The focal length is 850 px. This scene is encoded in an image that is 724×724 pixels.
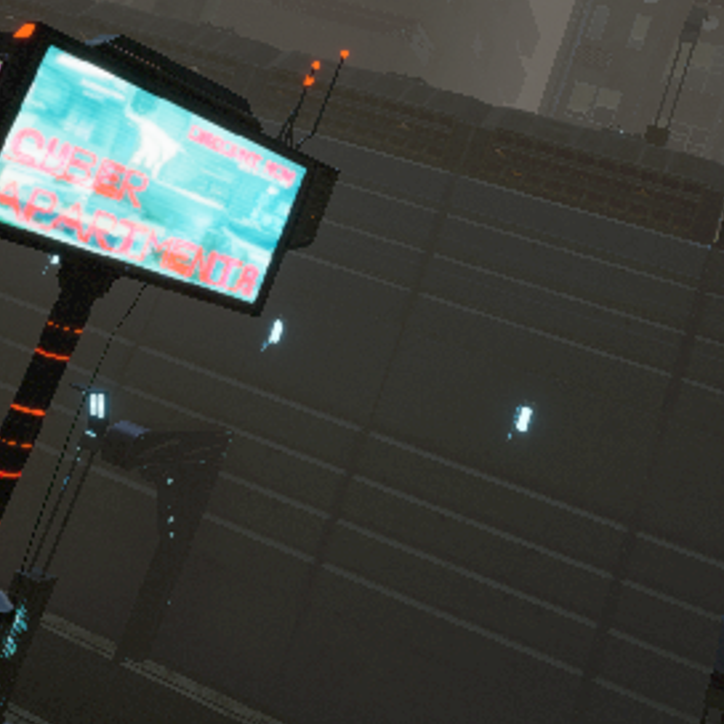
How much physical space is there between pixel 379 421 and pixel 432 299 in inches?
114

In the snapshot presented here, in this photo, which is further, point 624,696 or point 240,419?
point 240,419

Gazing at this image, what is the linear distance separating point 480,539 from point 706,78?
19.3m

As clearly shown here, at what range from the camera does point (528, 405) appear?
18.1 meters

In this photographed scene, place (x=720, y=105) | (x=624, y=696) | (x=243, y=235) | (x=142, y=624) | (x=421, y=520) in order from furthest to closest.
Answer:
(x=720, y=105), (x=142, y=624), (x=421, y=520), (x=624, y=696), (x=243, y=235)

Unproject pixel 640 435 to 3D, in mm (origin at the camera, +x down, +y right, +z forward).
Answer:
(1494, 5756, 17364)

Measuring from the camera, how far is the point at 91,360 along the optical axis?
21.6 m

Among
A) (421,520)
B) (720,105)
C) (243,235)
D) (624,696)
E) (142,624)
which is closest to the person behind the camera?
(243,235)

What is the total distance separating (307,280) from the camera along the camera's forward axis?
65.4 feet

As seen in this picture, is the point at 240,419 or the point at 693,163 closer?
the point at 693,163

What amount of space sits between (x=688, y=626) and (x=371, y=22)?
25726 mm

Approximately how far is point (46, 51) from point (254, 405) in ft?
46.3

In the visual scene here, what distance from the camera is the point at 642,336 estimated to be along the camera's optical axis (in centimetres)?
1726

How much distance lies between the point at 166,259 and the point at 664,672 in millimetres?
13745

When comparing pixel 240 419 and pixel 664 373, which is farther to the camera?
pixel 240 419

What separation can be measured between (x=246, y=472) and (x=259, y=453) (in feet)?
1.58

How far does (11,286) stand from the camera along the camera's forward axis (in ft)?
74.9

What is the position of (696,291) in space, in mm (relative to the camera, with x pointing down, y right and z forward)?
(-1434, 6958, 16916)

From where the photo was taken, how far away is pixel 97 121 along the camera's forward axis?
22.1ft

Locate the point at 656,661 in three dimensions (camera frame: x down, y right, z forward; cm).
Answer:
(567, 572, 1683)

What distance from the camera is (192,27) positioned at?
2271cm

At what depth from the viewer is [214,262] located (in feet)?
25.0

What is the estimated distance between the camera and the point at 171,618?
20606 mm
